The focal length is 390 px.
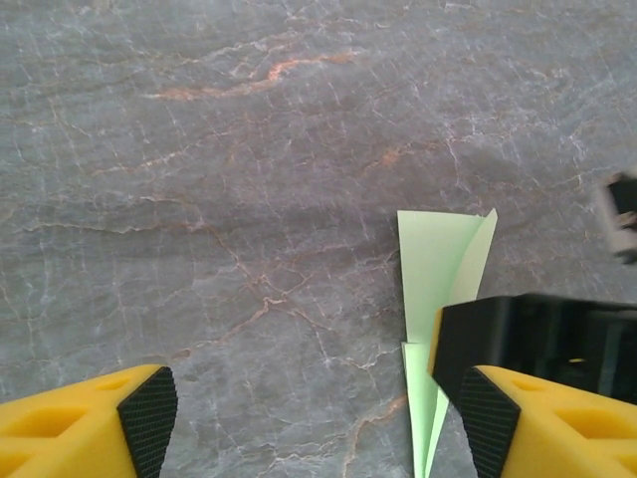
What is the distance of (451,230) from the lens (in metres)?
0.30

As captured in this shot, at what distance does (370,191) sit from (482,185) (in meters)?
0.10

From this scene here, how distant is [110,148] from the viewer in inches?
10.02

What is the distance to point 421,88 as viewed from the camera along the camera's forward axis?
1.142ft

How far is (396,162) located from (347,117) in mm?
54

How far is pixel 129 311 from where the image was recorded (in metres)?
0.23

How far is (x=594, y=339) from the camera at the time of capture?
139mm

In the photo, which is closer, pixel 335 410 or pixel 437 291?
pixel 335 410

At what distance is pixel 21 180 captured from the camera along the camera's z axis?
23.4cm

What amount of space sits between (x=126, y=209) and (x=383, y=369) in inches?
7.61

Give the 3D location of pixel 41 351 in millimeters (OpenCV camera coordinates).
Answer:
(-146, 60, 208)

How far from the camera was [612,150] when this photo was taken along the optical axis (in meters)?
0.39

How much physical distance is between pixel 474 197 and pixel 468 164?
0.03 metres

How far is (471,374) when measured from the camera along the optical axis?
0.09m

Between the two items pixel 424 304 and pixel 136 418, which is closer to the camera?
pixel 136 418

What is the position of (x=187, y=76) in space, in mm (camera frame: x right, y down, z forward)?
(-93, -121, 288)

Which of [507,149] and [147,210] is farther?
[507,149]
